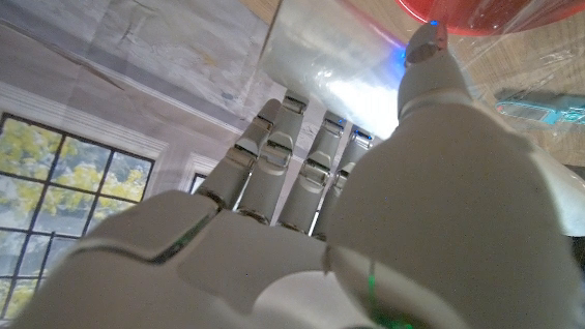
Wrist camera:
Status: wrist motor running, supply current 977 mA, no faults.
Question: Who is nearer to the camera, the point located at (328, 53) or the spot at pixel (74, 219)?
Answer: The point located at (328, 53).

Question: Checking: how far is the spot at pixel (110, 9) from my camera right now?
Answer: 34.1 cm.

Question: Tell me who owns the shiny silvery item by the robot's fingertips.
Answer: I can't tell who owns it from the photo.

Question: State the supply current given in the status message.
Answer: 977 mA

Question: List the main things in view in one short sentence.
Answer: I can see a pale robot hand, a shiny silvery item, part of a red object, a teal item, a wood-look surface and a window with dark bars.

Question: 19 cm — is the spot at pixel (346, 91) closer than that to the camera? (Y/N)
Answer: Y.

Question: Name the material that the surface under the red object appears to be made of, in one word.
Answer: Wood

